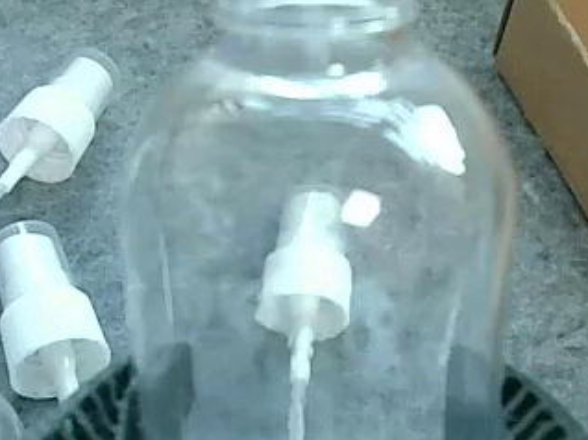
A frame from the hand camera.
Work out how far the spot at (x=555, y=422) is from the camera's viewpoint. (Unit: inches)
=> Its depth is about 5.0 inches.
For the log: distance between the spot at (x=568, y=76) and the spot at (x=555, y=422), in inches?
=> Straight line: 5.0 inches.
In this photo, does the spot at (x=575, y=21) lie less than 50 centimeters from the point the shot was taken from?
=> Yes
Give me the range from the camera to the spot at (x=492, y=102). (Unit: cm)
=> Close to 26.3 centimeters.
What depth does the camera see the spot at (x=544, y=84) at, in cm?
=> Roughly 24.2 centimeters from the viewpoint.
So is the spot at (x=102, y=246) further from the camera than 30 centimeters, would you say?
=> No
